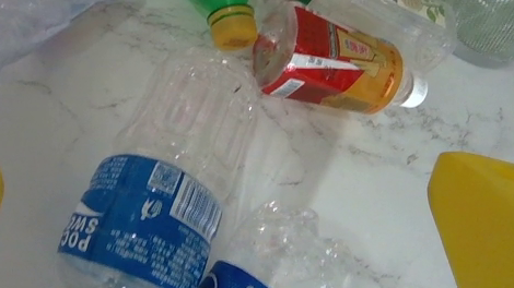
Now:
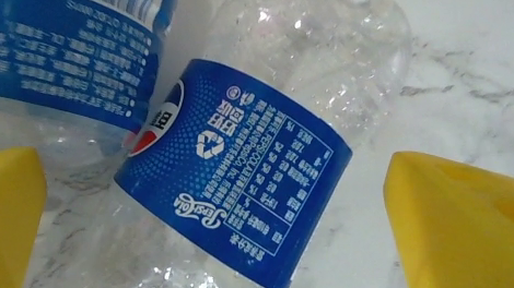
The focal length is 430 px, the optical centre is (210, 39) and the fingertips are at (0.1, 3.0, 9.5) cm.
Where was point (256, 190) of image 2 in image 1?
out of view
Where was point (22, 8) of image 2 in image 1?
[157, 227]
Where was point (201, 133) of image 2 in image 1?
out of view
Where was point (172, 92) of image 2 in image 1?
[206, 280]
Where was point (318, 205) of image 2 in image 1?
out of view
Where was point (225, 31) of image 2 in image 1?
[244, 247]
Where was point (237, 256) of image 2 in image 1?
out of view
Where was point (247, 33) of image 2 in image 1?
[259, 252]
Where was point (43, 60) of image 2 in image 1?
[163, 259]
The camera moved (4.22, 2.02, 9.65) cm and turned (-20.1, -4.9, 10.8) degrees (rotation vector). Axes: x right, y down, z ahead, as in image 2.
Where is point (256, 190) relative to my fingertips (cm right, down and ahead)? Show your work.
In image 1: out of view, so can't triangulate
Depth by eye ≈ 10.1 cm
Right of the camera = (x - centre x) * depth / focal length = (256 - 210) * 10.1 / 430 = 1.1 cm
Down from the camera = (y - centre y) * depth / focal length = (190 - 39) * 10.1 / 430 = 3.5 cm
Offset = (right, down, depth) - fingertips = (1.1, 3.5, 10.1) - (0.1, 3.0, 9.5) = (1.0, 0.5, 0.6) cm
Between the fingers? yes
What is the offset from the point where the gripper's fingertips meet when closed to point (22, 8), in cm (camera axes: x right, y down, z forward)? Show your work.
In image 1: (157, 227)
Lens distortion: small
Without the rotation = (157, 227) rotated by (20.1, 4.9, -10.8) degrees = (216, 68)
Parallax in x = 216 - 22 = 194 px
Pixels from centre = 216 - 210 = 6 px
Depth = (focal length * move right - pixels from centre * move ahead) / parallax = (430 * 4.22 - 6 * 9.65) / 194 = (1814.6 - 57.9) / 194 = 1756.7 / 194 = 9.1 cm
Right of the camera = (x - centre x) * depth / focal length = (22 - 210) * 9.1 / 430 = -4.0 cm
Down from the camera = (y - centre y) * depth / focal length = (8 - 39) * 9.1 / 430 = -0.7 cm
Offset = (right, down, depth) - fingertips = (-4.0, -0.7, 9.1) - (0.1, 3.0, 9.5) = (-4.1, -3.7, -0.4) cm
Between the fingers? no
